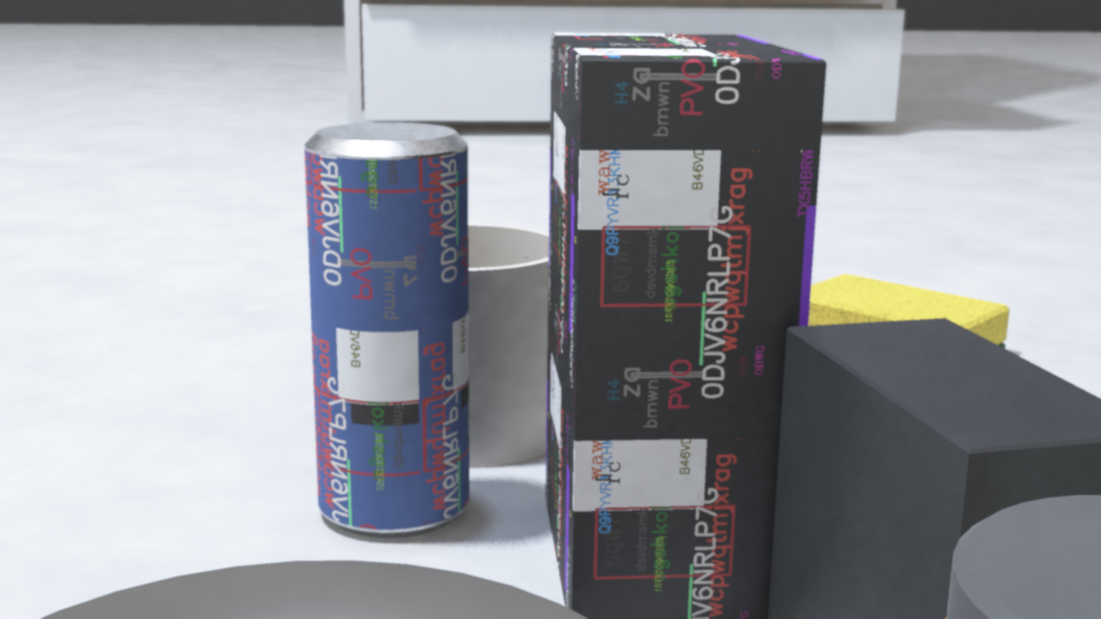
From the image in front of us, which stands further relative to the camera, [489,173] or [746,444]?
[489,173]

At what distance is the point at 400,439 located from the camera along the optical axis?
0.42 meters

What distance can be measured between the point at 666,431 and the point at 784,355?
0.126 ft

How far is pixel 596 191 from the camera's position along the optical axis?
0.34 metres

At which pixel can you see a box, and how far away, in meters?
(673,313), 0.346 meters

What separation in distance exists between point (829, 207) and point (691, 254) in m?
0.69

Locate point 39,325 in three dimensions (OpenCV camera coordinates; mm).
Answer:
(-265, 8, 670)

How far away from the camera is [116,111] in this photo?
1.53 m

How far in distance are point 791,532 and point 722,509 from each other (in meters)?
0.03

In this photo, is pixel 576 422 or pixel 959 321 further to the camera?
pixel 959 321

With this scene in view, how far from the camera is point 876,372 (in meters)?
0.30

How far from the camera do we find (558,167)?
0.40 metres

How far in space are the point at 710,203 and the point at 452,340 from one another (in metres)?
0.12

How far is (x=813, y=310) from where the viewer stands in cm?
64.3

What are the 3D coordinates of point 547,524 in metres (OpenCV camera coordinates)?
(-0.001, 0.074, 0.447)

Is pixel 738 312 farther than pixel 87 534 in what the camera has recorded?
No

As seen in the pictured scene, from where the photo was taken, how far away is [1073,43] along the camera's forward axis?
115.38 inches

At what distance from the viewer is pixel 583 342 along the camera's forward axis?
346 millimetres
